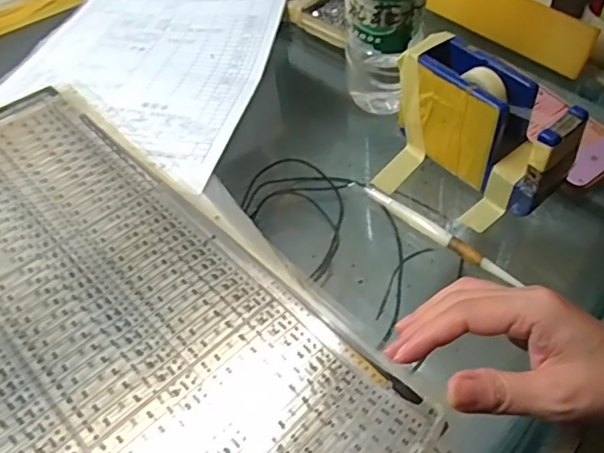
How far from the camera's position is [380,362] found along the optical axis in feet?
1.014

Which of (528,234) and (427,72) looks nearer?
(427,72)

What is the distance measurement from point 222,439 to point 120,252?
0.487 ft

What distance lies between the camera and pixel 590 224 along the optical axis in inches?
22.24

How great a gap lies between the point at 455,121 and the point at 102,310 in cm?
26.0

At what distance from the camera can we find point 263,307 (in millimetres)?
341

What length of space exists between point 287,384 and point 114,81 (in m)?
0.336

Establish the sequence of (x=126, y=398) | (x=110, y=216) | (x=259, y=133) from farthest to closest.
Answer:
(x=259, y=133) → (x=110, y=216) → (x=126, y=398)

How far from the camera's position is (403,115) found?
412mm

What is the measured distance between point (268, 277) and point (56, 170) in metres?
0.194

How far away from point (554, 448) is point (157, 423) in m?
0.215

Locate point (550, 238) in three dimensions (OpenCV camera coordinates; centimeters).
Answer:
(29.0, 1.5, 57.9)

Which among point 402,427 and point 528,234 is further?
point 528,234

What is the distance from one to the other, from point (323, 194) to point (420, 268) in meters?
0.141

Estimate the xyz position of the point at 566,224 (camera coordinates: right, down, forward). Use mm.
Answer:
(310, -1, 577)

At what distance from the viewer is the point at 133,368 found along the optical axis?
326mm

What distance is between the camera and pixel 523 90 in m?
0.344

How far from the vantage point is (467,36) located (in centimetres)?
53.8

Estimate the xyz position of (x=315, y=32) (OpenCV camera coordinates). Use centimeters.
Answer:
(1.6, -19.8, 54.3)

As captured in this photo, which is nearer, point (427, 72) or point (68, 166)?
point (427, 72)

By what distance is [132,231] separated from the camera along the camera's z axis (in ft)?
1.285

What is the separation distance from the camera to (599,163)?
0.385m

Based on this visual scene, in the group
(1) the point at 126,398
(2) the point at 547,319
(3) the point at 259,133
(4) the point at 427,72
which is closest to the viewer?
(2) the point at 547,319
